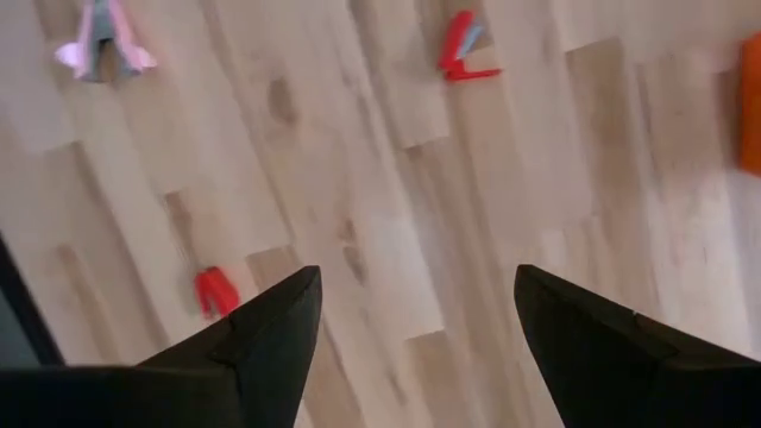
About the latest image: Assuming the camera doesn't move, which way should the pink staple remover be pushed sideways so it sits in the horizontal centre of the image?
right

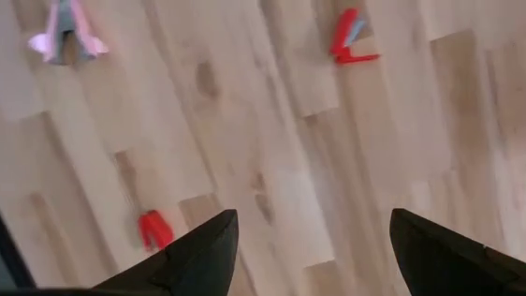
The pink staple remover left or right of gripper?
left

